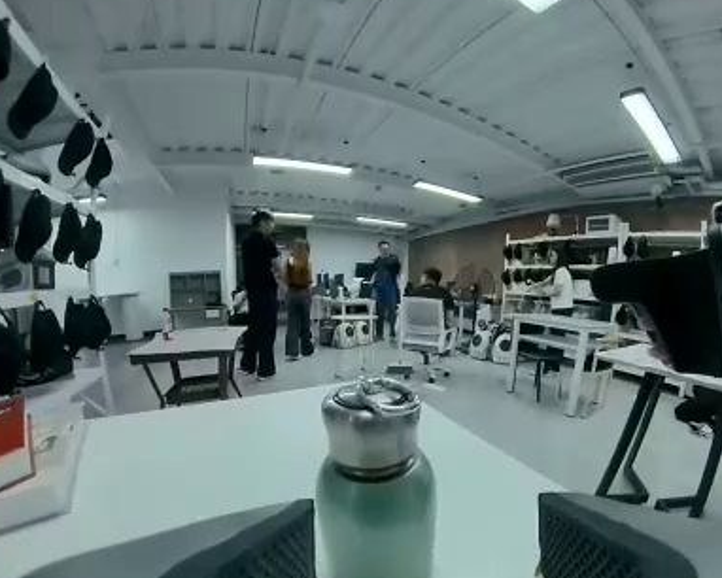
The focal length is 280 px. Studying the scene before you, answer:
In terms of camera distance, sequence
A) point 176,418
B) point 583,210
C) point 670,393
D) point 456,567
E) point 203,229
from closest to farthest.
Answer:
point 456,567, point 176,418, point 670,393, point 583,210, point 203,229

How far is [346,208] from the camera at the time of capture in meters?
5.84

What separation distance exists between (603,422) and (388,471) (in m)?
2.54

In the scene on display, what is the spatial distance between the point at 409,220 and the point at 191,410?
571.6 cm

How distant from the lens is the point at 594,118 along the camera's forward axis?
85.67 inches

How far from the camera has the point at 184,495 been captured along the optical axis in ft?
0.75

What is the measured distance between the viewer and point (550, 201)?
157.07 inches

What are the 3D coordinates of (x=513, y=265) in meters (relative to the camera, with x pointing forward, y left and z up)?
(4.309, -2.441, 0.479)

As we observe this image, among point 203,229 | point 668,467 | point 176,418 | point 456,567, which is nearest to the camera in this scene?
point 456,567

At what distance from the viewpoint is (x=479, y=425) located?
1.76 metres

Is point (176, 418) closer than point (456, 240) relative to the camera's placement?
Yes

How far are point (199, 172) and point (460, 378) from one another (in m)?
4.95

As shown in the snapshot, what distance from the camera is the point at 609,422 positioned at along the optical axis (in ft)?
5.04

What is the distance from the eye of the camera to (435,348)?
2.70 metres

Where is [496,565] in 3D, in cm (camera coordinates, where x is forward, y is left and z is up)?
(12.3, -8.6, -19.1)

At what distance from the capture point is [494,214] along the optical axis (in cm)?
492.2

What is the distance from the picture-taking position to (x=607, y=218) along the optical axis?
2888 mm

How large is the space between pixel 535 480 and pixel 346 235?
231.88 inches

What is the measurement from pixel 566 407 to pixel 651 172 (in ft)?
9.65

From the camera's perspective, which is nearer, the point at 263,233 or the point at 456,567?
the point at 456,567

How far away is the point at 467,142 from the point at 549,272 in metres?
2.14

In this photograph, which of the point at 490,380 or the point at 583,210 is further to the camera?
the point at 583,210

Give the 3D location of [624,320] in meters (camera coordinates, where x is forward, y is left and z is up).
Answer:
(2.604, -3.213, -0.210)
